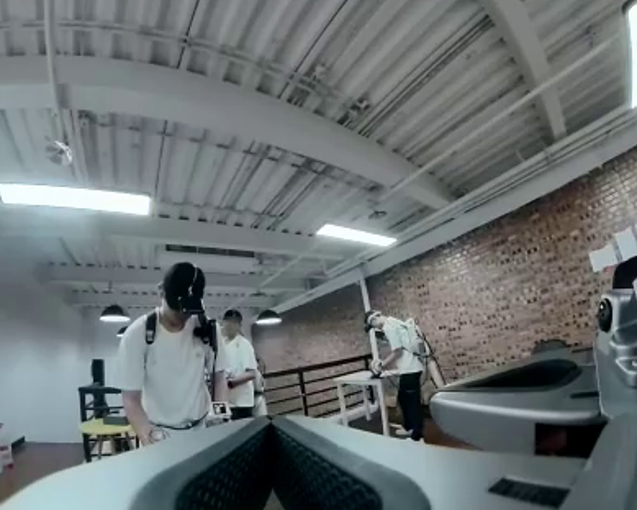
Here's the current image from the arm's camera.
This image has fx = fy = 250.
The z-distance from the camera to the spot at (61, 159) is 99.6 cm.
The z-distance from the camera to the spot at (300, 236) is 396.9 cm.
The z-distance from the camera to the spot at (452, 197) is 336.7 cm.
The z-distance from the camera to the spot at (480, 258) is 324.1 cm.
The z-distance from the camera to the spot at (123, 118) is 142.7 cm.
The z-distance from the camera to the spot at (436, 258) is 373.8 cm.
